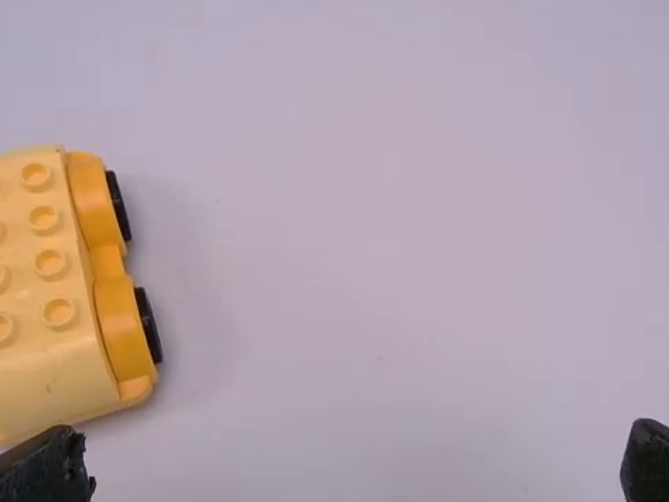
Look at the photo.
How far is the surface at <111, 293> from where the picture was taken?

0.170m

How far is the surface at <372, 292> from where the picture was taken?

0.222m

How far is the surface at <321, 393> from where the picture was taken?

0.200m

How far is the surface at <217, 294> from where the picture was taken?

0.210m

How far is the surface at <550, 258> from where the picture was taken?

0.244m

How far is the surface at <611, 99> from where the picture was taken?

0.298m

Depth of the surface at <419, 194> from the viewer?

0.247m

Estimate, in the real 3D scene, the distance from the surface at <372, 292> to the surface at <217, 294>.

0.060m

